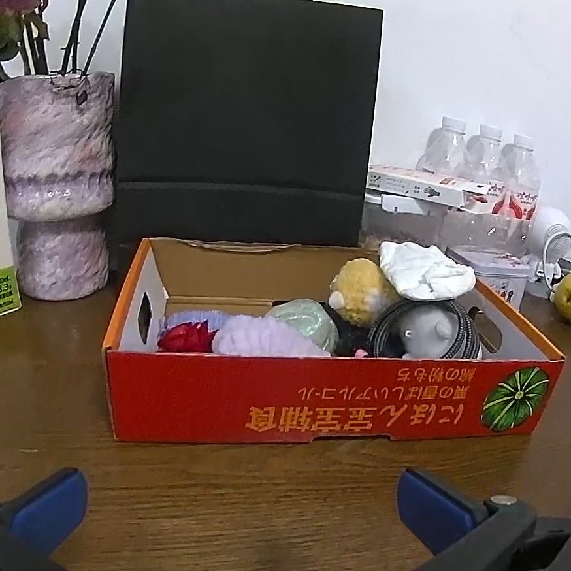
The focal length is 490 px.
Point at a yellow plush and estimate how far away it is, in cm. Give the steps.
Position in the image: (362, 291)
Edge pixels: (340, 270), (379, 314)
Apparent span = √((379 − 340)² + (314 − 270)²) = 59 px
True span ≈ 4.9 cm
Distance from the camera = focal length × true span / apparent span = 490 × 4.9 / 59 = 40.7 cm
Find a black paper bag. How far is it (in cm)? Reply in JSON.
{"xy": [246, 106], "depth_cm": 42.5}
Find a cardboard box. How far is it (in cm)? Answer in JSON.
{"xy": [163, 398], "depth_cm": 29.1}
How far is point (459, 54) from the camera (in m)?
0.507
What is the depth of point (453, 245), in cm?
57.5
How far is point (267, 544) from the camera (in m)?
0.249
